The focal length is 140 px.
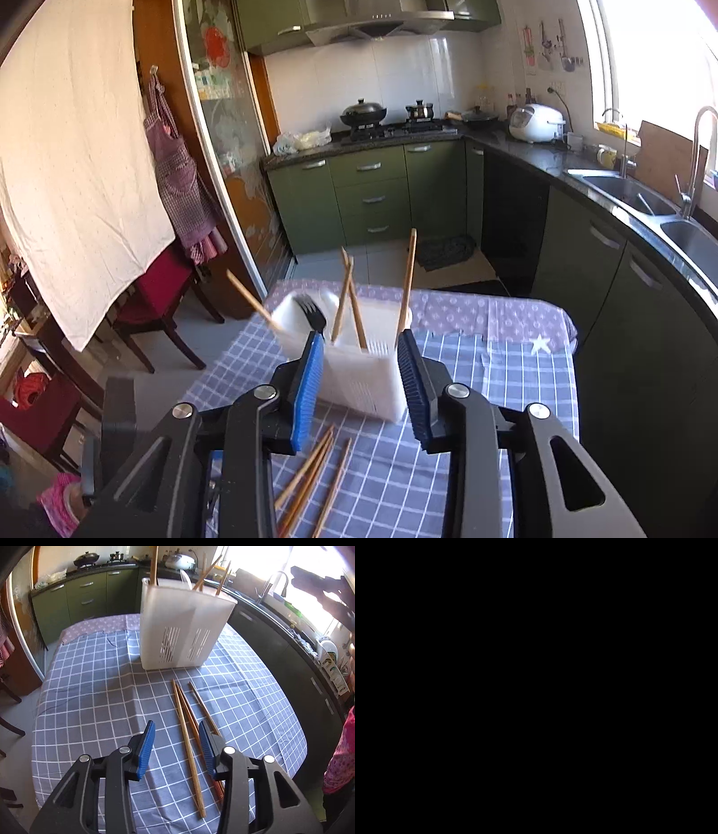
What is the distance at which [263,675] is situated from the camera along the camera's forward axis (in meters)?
0.340

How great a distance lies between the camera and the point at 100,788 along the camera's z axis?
0.411 ft

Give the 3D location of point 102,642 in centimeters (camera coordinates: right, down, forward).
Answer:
(-17.4, -11.6, 27.7)

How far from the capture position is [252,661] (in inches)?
14.43

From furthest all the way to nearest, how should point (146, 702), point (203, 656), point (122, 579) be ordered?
1. point (122, 579)
2. point (203, 656)
3. point (146, 702)

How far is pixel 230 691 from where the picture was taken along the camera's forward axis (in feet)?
0.886

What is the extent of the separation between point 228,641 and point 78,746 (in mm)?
461

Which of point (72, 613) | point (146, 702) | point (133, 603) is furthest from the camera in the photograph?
point (133, 603)

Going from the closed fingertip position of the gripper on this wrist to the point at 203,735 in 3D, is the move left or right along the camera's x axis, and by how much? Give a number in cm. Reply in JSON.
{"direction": "right", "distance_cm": 2.1}

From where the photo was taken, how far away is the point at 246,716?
0.243 metres

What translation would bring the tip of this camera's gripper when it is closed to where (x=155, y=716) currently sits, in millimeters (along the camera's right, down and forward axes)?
(-32, 4, 75)

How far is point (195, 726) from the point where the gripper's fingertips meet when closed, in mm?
88

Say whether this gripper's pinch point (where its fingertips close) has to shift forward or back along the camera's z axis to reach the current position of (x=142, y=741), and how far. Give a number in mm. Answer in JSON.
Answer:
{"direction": "back", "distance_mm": 45}

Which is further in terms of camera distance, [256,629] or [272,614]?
[272,614]

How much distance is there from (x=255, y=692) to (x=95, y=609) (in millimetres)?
1751

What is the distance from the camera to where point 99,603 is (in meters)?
1.166

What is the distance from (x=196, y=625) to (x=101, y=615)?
66.82 inches

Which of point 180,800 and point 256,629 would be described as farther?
point 256,629

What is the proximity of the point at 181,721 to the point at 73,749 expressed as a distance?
0.573 feet

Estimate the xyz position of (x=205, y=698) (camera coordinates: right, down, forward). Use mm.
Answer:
(53, 14, 245)

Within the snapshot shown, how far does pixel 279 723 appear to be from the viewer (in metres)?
0.253

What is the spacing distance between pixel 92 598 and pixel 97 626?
4.344 feet

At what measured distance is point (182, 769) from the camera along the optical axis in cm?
16.8

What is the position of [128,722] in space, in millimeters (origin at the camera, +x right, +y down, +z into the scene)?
(-70, 47, 190)

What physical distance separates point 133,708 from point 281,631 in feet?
2.693

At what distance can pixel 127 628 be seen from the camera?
1.052ft

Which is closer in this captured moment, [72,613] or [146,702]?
[146,702]
